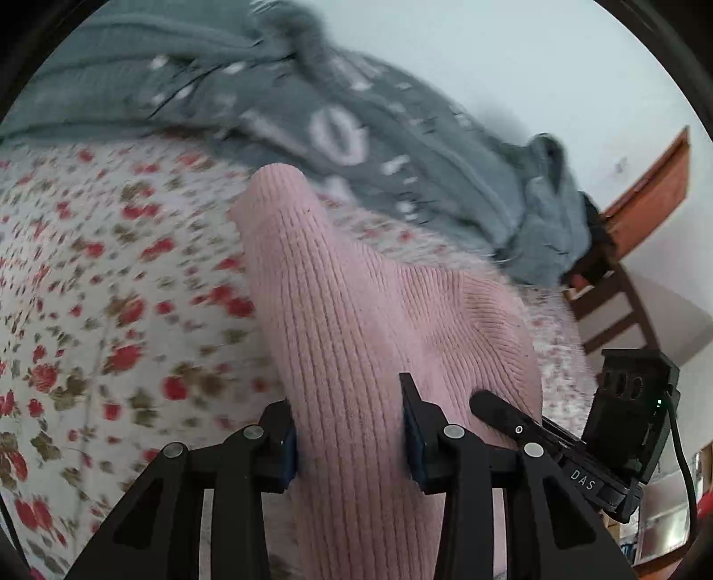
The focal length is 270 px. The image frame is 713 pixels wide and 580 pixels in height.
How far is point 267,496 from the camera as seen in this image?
140 mm

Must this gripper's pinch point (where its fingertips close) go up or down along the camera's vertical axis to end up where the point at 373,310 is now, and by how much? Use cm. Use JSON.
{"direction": "up", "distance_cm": 3.4}

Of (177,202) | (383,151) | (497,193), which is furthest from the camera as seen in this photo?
(497,193)

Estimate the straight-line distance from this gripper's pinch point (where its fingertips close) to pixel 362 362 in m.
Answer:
0.040

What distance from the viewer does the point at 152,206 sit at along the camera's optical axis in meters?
0.211

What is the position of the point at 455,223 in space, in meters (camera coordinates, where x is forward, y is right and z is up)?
(0.482, 0.198, 0.166)

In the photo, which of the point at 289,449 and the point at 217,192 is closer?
the point at 289,449

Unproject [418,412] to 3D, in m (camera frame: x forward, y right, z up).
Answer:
(0.088, 0.023, -0.035)

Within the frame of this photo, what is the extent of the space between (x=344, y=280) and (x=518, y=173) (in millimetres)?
651

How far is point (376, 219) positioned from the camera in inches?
15.69

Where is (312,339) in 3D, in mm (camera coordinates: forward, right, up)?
(96, -14, -10)

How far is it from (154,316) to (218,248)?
0.093 metres

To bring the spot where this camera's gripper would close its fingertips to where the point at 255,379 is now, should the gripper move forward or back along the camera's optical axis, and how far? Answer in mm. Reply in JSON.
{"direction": "forward", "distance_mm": 55}

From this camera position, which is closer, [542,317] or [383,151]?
[383,151]

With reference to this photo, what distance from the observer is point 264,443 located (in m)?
0.073

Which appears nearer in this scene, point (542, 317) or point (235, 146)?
point (235, 146)

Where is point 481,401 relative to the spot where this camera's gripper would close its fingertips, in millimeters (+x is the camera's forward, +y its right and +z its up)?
(29, 85, -25)

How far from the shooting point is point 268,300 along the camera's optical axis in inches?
4.14

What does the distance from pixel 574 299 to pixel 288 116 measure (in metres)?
0.935

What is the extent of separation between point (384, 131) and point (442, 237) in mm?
227

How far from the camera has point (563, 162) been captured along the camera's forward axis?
17.38 inches

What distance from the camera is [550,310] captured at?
0.662 meters

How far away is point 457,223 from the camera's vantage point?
0.484 meters

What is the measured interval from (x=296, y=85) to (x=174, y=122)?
0.162m

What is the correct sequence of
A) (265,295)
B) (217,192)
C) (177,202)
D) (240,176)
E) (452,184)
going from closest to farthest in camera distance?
1. (265,295)
2. (177,202)
3. (217,192)
4. (240,176)
5. (452,184)

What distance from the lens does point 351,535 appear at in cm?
6.9

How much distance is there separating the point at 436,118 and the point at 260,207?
0.460 meters
